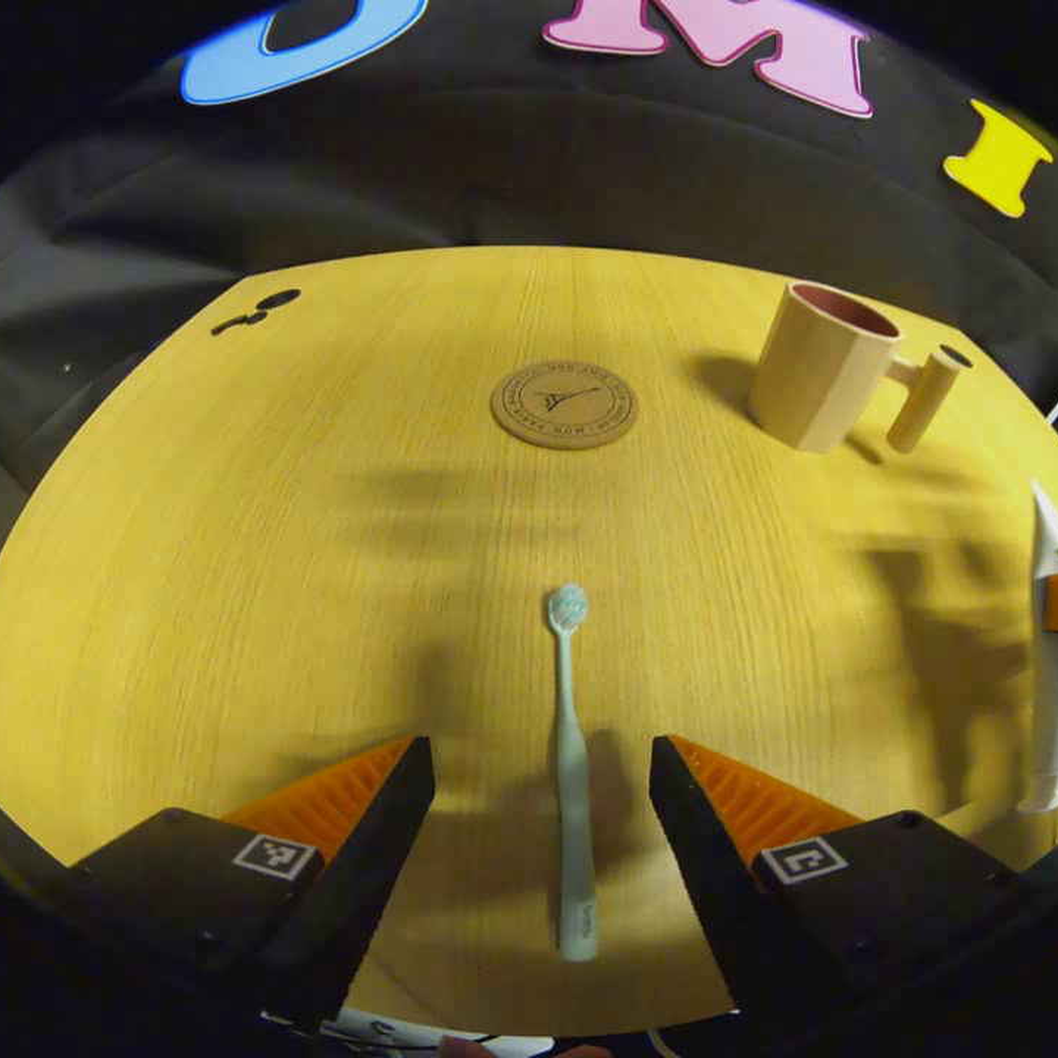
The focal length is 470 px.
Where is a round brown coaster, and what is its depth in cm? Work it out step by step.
Location: (565, 401)
Endpoints: (491, 405), (637, 405)
Apparent span = 637 − 491 = 146 px
Physical span ≈ 9.7 cm
Depth = focal length × physical span ÷ apparent span = 470 × 9.7 ÷ 146 = 31.2 cm
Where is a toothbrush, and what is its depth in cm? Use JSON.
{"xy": [570, 600], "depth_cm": 20.6}
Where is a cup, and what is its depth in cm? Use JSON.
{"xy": [832, 343], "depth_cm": 20.2}
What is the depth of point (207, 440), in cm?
27.6
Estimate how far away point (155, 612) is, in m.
0.20
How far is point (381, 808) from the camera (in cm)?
9.6
